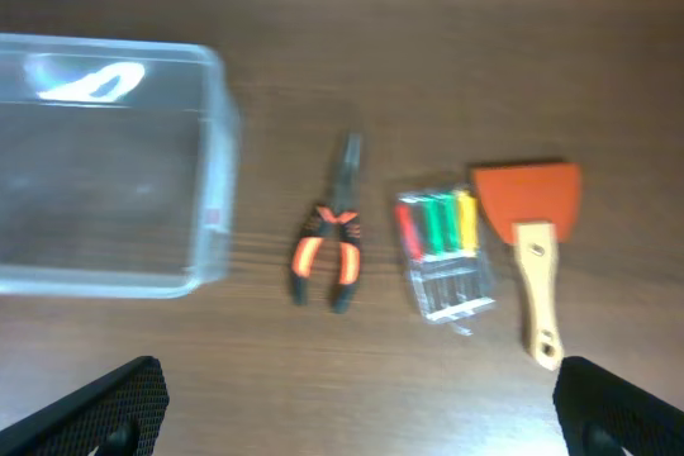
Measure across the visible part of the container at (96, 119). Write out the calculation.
Physical size ~ 22.4 cm
Edges: (90, 296), (97, 39)
Apparent size = sqrt((97 - 90)**2 + (296 - 39)**2) = 257 px
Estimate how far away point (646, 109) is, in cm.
40.2
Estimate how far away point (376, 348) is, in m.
0.374
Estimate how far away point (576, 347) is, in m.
0.374
